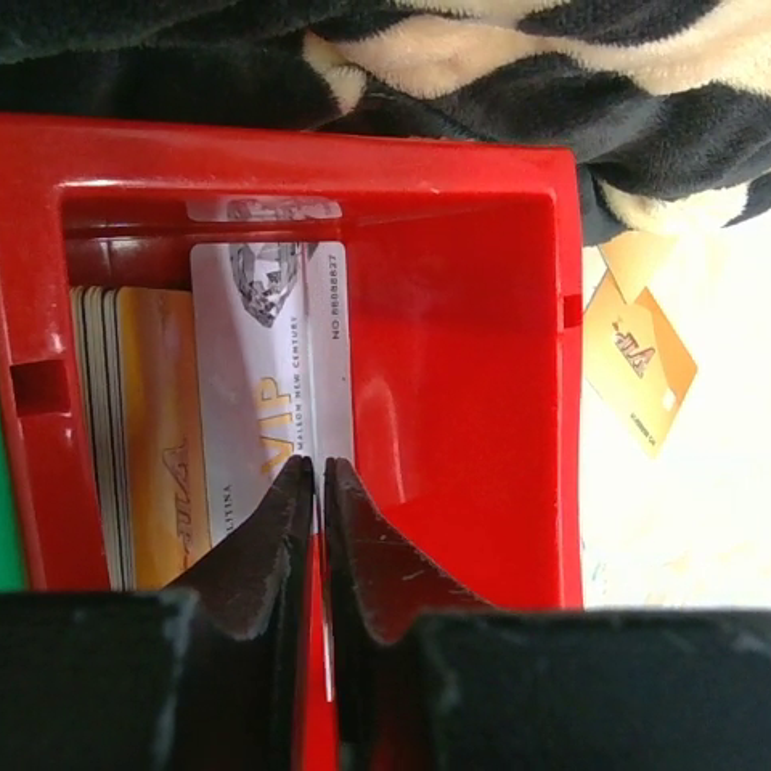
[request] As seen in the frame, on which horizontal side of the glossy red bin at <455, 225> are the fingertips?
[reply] left
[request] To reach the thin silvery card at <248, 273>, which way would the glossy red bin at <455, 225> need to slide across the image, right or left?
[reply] left
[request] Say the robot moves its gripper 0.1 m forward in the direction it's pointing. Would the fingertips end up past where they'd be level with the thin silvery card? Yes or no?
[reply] yes
